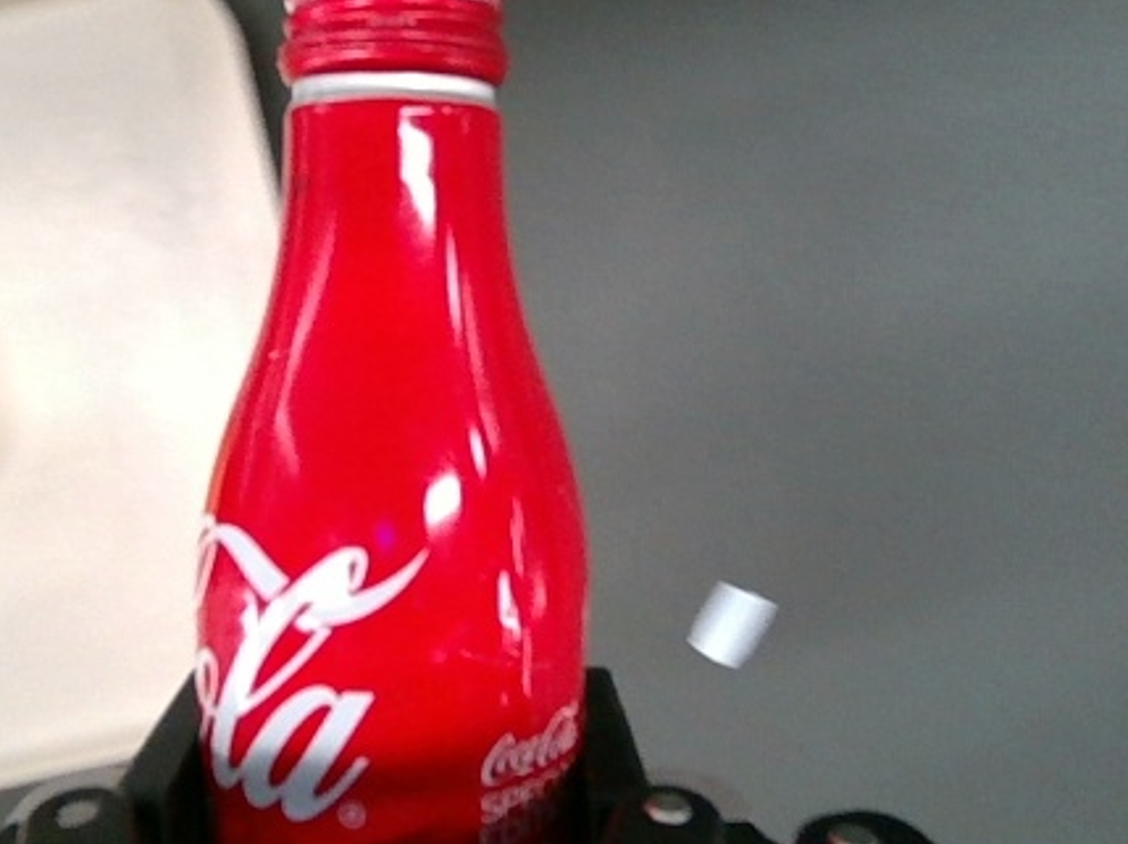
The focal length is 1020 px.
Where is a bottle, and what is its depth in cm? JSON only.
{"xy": [400, 527], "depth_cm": 10.9}
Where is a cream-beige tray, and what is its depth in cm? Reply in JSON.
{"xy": [48, 214], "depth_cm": 33.7}
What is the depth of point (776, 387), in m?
0.362
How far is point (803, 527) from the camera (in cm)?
37.1
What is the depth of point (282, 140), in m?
0.336
